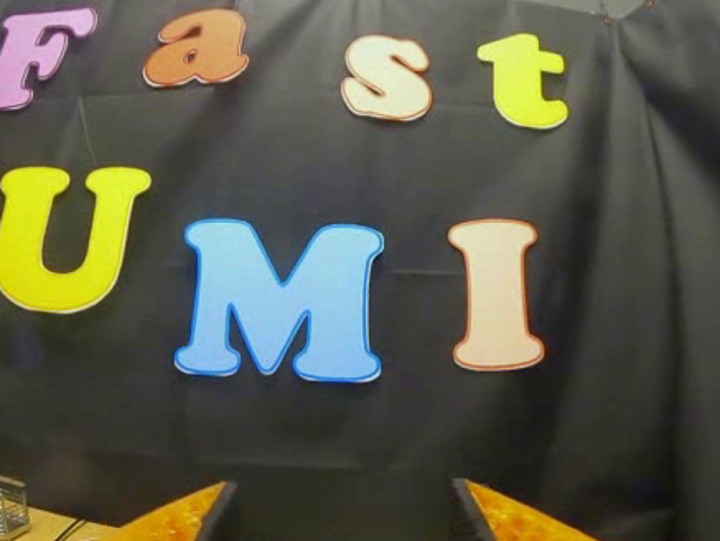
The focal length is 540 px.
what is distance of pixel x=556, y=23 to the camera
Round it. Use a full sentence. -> From the look of it, pixel x=556, y=23 is 43in from the camera.
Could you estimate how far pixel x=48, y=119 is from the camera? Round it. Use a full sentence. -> The distance from the camera to pixel x=48, y=119 is 37in.
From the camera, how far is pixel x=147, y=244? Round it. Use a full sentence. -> The distance between the lens and pixel x=147, y=244 is 36in.
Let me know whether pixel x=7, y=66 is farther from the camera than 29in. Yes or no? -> Yes
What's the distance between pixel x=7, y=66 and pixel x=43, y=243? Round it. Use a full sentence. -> Measured point to point, pixel x=7, y=66 and pixel x=43, y=243 are 21in apart.
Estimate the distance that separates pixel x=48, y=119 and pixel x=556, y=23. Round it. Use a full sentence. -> As the crow flies, pixel x=48, y=119 to pixel x=556, y=23 is 47in.
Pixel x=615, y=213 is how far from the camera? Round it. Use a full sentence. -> Along the camera's viewing axis, pixel x=615, y=213 is 37in out.
